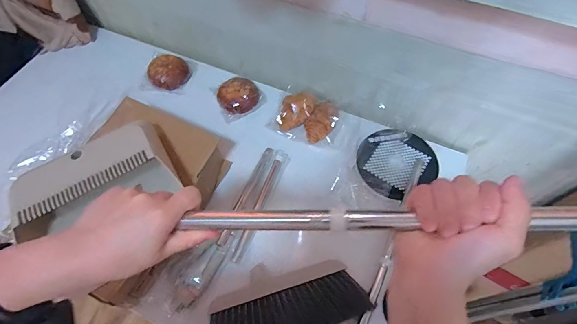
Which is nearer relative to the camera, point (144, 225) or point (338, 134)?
point (144, 225)

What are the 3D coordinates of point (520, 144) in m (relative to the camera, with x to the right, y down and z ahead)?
(0.488, -0.036, 0.679)

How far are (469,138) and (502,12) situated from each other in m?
0.285

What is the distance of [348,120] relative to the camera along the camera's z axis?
77.4cm

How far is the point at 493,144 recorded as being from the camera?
0.714 m

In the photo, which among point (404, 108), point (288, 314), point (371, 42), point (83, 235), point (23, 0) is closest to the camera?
point (83, 235)

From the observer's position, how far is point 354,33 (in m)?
0.650

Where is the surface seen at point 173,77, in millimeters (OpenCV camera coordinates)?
(-303, -224, 854)

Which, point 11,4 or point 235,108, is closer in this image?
point 235,108

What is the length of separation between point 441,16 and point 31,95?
41.70 inches

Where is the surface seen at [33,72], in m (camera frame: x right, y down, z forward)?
(-0.716, -0.251, 0.910)

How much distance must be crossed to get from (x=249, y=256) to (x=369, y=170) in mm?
320

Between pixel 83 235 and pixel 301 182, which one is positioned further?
pixel 301 182

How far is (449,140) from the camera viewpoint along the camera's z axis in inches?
29.75

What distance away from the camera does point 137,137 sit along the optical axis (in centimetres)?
59.7

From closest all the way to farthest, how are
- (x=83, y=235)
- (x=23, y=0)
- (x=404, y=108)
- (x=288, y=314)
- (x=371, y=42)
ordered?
(x=83, y=235) → (x=288, y=314) → (x=371, y=42) → (x=404, y=108) → (x=23, y=0)

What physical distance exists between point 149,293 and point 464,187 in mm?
560

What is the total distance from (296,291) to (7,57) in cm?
109.4

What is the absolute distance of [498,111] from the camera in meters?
0.645

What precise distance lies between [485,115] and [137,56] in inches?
38.26

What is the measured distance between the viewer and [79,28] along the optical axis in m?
0.948

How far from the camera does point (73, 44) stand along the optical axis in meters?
0.946

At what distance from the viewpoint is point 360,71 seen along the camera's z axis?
0.727 meters
